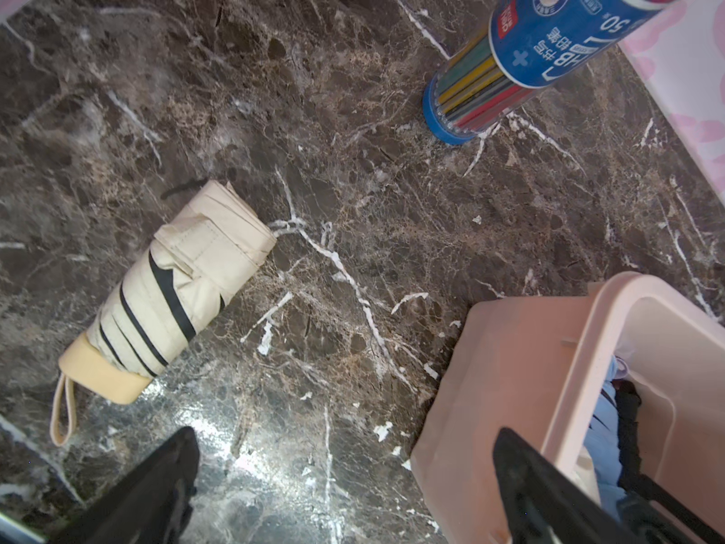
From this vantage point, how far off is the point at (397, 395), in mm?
Depth: 290 millimeters.
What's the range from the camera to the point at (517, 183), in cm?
Approximately 34 centimeters.
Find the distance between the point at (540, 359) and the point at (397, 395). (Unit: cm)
My estimate is 14 centimeters.
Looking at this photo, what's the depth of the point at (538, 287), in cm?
Somewhere near 34 centimeters.
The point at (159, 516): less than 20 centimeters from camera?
yes
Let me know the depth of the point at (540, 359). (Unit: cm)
Around 20 centimeters.
